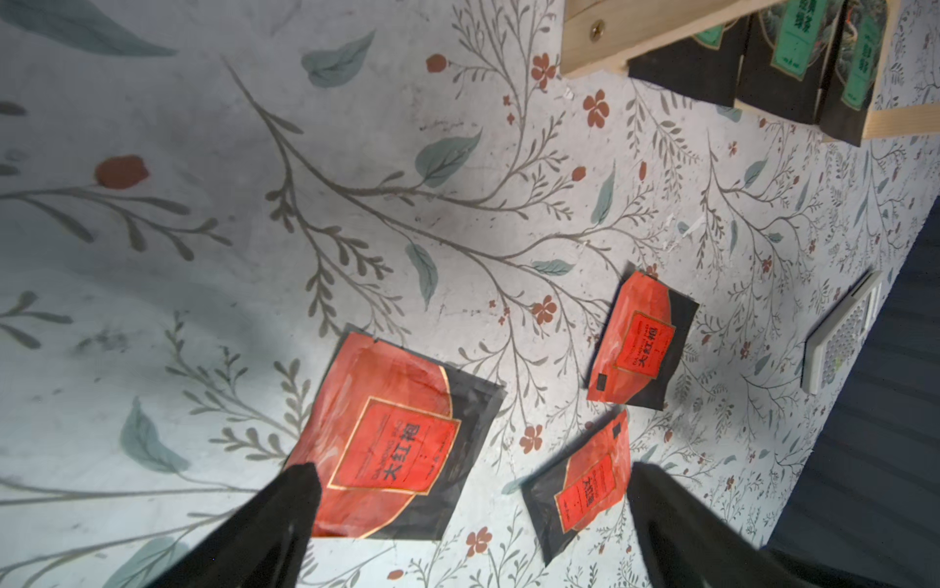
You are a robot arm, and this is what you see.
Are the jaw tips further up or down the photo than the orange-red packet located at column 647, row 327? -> The jaw tips are further down in the photo.
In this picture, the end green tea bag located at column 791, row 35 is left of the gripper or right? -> Looks like right.
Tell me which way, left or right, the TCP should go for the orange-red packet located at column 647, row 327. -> Right, no doubt.
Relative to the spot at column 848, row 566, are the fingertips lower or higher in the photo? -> In the photo, the fingertips appear higher than the spot at column 848, row 566.
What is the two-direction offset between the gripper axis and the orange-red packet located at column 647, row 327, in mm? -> Move the gripper 117 millimeters right and 28 millimeters down.
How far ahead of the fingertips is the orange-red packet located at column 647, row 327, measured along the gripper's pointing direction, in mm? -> 121 millimeters from the fingertips.
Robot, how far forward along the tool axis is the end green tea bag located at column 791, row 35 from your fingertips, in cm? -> Something like 15.1 centimeters.
